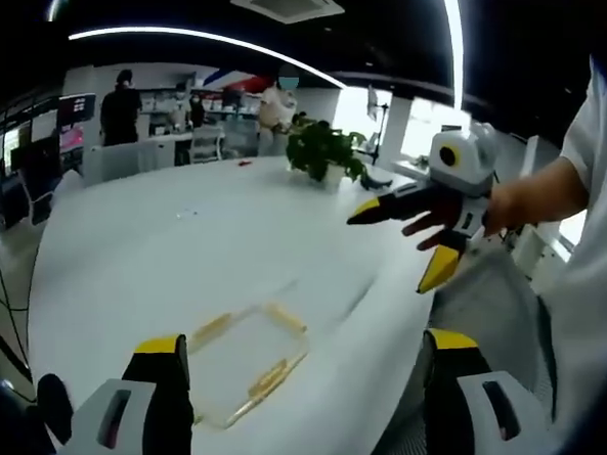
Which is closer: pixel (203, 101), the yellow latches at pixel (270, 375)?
The nearer one is the yellow latches at pixel (270, 375).

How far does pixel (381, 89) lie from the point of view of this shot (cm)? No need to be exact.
Depth: 489 centimeters.

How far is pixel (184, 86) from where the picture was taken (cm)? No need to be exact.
I'd say 361 centimeters.

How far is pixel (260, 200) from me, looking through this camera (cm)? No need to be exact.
69 centimeters, roughly.

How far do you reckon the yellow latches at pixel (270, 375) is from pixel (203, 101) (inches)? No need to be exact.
About 216 inches apart.

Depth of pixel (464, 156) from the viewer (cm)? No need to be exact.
It's about 17 centimeters away.

